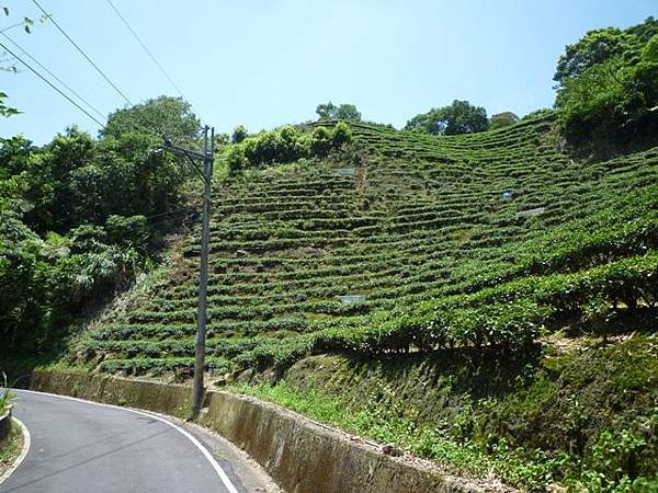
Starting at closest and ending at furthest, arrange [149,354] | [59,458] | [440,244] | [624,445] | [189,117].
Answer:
[624,445], [59,458], [149,354], [440,244], [189,117]

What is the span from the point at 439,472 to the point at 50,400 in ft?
65.7

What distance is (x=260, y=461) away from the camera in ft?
30.4

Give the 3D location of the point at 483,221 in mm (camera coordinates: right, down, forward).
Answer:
(9628, -1542, 32188)

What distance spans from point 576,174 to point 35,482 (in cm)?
3725

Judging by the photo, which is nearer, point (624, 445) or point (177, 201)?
point (624, 445)

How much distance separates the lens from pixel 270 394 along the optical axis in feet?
42.6

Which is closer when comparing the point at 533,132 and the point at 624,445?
the point at 624,445

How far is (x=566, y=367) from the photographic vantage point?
19.2 feet

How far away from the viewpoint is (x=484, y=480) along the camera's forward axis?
4.19 meters

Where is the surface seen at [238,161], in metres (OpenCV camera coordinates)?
(-9.15, -8.59, 52.09)

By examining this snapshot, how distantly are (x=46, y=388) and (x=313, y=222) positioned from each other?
1898 cm

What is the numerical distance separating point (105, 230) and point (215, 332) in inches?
555

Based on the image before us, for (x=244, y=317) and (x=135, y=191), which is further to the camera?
(x=135, y=191)

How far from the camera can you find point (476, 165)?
48906 mm

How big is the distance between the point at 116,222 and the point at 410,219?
1971cm

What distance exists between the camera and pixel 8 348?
2855 centimetres

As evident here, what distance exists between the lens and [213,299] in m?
27.8

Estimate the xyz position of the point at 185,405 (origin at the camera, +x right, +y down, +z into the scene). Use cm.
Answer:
(-463, 516, 1666)

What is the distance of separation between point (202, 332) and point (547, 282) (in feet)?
34.9

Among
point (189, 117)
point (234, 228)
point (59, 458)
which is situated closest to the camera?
point (59, 458)

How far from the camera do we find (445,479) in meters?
4.10

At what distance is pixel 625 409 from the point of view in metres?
4.72
